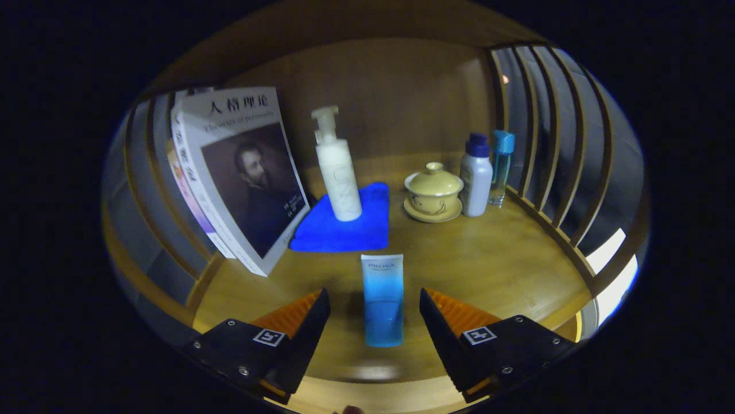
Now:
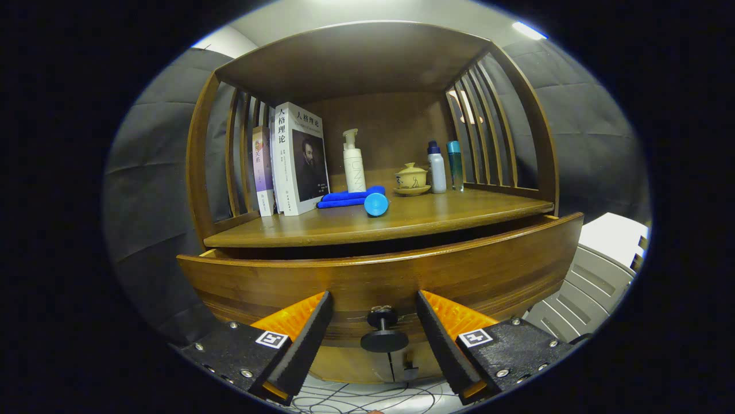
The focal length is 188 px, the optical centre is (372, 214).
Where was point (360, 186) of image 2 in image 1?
[351, 206]
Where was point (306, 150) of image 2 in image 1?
[247, 164]
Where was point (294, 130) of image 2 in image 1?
[207, 146]
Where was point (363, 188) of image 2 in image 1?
[355, 210]
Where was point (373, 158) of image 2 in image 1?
[370, 139]
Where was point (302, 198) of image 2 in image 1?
[262, 249]
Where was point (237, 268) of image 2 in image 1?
out of view
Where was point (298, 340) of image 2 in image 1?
on the gripper
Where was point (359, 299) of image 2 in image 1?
out of view
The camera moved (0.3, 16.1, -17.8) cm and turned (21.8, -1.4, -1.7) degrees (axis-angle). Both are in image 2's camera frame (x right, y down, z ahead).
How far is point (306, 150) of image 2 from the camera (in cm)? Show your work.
Same point in image 1: (247, 164)
Lens distortion: too large to triangulate
Estimated depth ~ 37.5 cm
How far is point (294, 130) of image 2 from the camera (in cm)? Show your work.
Same point in image 1: (207, 146)
Lens distortion: too large to triangulate
Estimated depth ~ 32.1 cm
